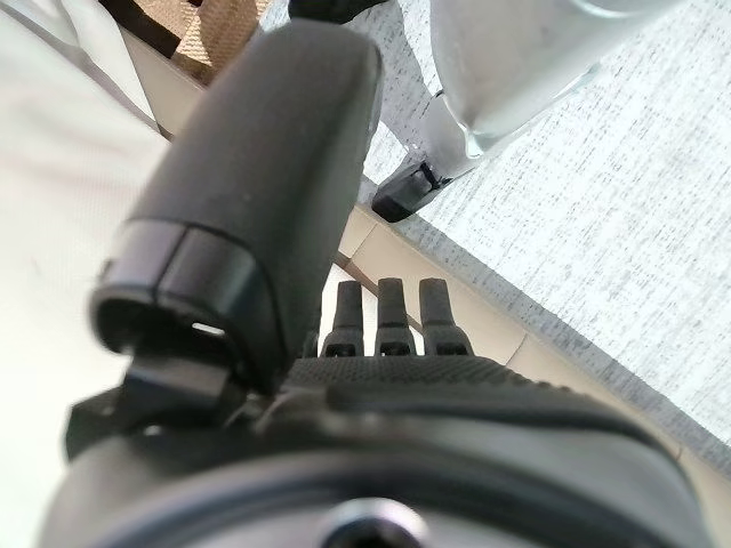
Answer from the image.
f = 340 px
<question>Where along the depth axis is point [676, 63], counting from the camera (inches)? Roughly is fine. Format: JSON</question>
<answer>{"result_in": 21}</answer>
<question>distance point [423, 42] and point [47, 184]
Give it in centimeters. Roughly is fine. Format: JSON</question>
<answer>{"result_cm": 58}</answer>
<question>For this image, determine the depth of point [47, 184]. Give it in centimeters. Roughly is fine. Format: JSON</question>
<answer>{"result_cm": 28}</answer>
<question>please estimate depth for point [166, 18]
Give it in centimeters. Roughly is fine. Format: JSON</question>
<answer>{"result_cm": 52}</answer>
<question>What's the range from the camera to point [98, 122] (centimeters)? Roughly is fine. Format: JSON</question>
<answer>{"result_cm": 34}</answer>
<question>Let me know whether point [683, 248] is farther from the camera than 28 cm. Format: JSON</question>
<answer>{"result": true}</answer>
